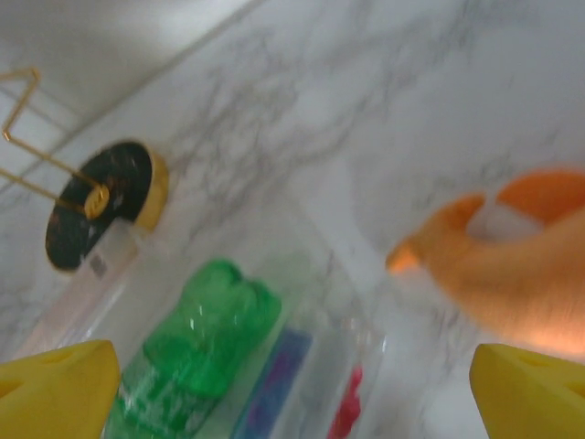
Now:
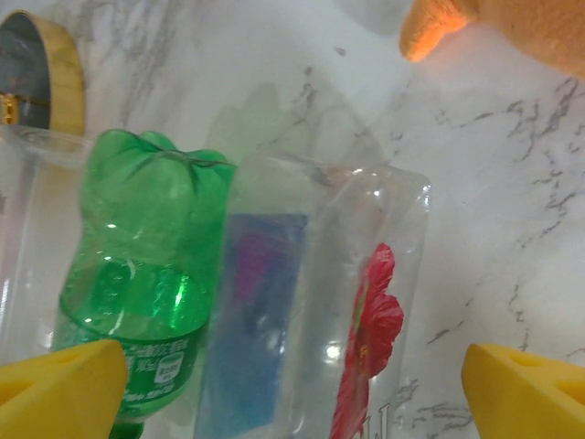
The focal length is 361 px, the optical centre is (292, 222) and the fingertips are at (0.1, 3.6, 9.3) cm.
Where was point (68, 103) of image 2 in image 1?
[151, 210]
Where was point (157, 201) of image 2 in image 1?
[236, 306]
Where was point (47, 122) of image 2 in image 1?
[134, 216]
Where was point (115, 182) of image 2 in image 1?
[215, 288]
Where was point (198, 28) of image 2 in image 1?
[267, 203]
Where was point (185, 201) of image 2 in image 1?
[251, 310]
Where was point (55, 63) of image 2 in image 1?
[154, 184]
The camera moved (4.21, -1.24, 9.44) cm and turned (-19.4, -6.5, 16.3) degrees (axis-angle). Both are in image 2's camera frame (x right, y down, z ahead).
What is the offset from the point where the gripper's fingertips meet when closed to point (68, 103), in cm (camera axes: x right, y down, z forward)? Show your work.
Match in image 1: (151, 210)
Lens distortion: small
Without the rotation = (151, 210) rotated by (19.4, 6.5, -16.3) degrees = (175, 122)
Shift in x = 175 - 68 = 107 px
Pixels from centre = 175 - 292 = -117 px
Depth = (focal length * move right - pixels from centre * move ahead) / shift = (361 * 4.21 - (-117) * 9.44) / 107 = (1519.81 - (-1104.48)) / 107 = 2624.29 / 107 = 24.5 cm
Right of the camera ~ -15.4 cm
Down from the camera ~ -8.2 cm
Offset = (right, down, depth) - fingertips = (-15.4, -8.2, 24.5) - (0.1, 3.6, 9.3) = (-15.5, -11.8, 15.2) cm
Is that point where the fingertips would close? no
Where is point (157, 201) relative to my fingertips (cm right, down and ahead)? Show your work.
Match in image 1: (236, 306)
Lens distortion: small
Without the rotation = (236, 306) rotated by (19.4, 6.5, -16.3) degrees = (286, 190)
Shift in x = 286 - 157 = 129 px
Pixels from centre = 286 - 292 = -6 px
Depth = (focal length * move right - pixels from centre * move ahead) / shift = (361 * 4.21 - (-6) * 9.44) / 129 = (1519.81 - (-56.64)) / 129 = 1576.45 / 129 = 12.2 cm
Right of the camera = (x - centre x) * depth / focal length = (157 - 292) * 12.2 / 361 = -4.6 cm
Down from the camera = (y - centre y) * depth / focal length = (201 - 222) * 12.2 / 361 = -0.7 cm
Offset = (right, down, depth) - fingertips = (-4.6, -0.7, 12.2) - (0.1, 3.6, 9.3) = (-4.7, -4.3, 2.9) cm
Is that point where the fingertips would close? no
